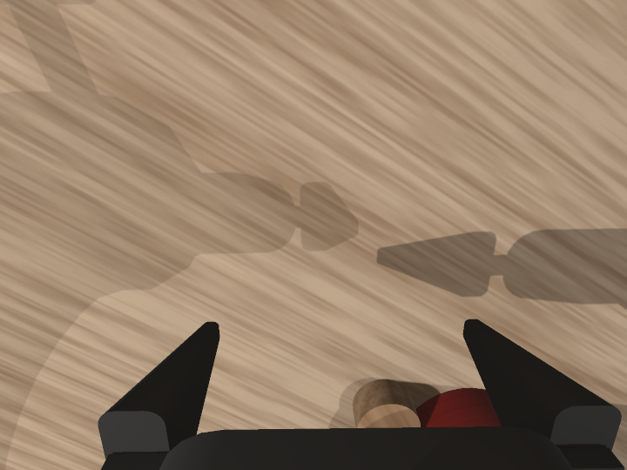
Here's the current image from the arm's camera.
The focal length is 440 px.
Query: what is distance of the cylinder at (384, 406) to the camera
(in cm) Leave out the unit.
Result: 22.2
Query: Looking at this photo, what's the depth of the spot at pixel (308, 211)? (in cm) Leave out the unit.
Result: 20.8
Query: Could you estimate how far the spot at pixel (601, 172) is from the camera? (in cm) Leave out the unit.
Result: 20.7
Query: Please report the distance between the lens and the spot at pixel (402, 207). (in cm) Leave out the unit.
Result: 20.9
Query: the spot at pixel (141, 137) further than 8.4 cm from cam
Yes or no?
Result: yes
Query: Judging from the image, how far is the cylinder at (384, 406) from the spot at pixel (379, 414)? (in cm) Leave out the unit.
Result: 0.6
